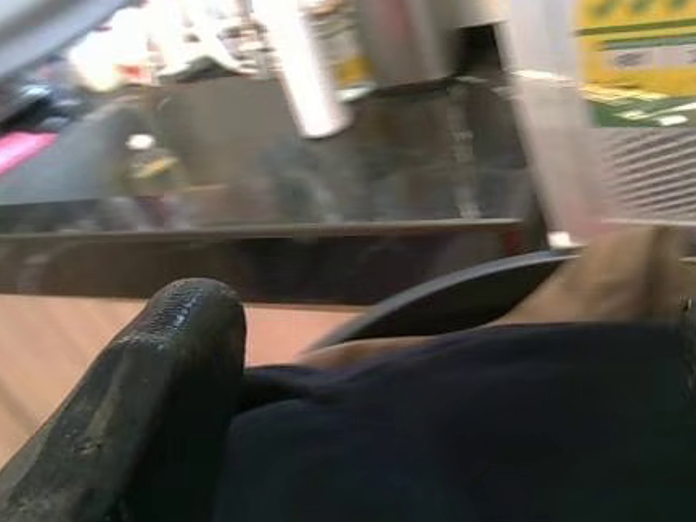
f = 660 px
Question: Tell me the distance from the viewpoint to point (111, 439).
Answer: 0.065 metres

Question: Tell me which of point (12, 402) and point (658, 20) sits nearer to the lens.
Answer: point (658, 20)

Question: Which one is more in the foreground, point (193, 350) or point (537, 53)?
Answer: point (193, 350)

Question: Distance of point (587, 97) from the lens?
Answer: 0.280 metres

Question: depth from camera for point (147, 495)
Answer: 0.066 metres

